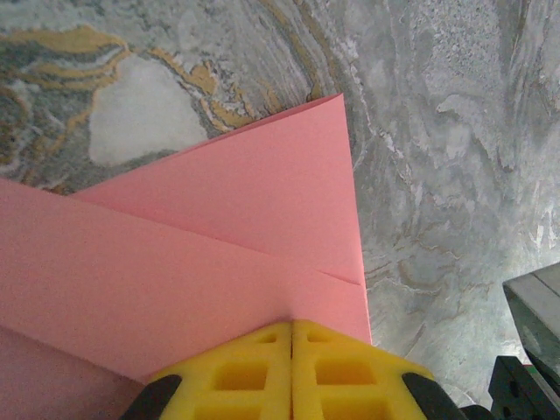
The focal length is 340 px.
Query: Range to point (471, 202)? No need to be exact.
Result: It's roughly 17cm from the lens.
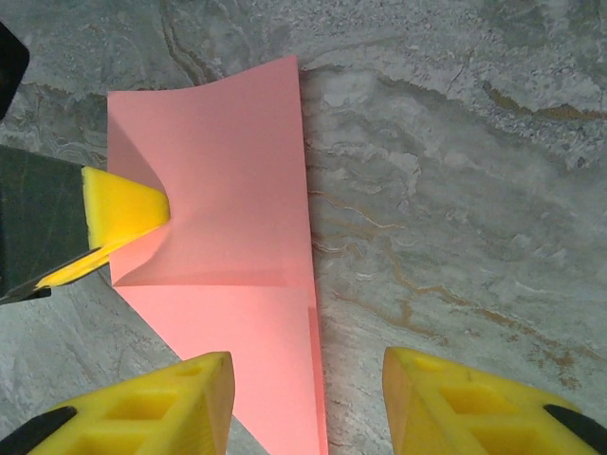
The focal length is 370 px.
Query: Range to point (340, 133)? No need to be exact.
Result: It's roughly 16cm from the lens.
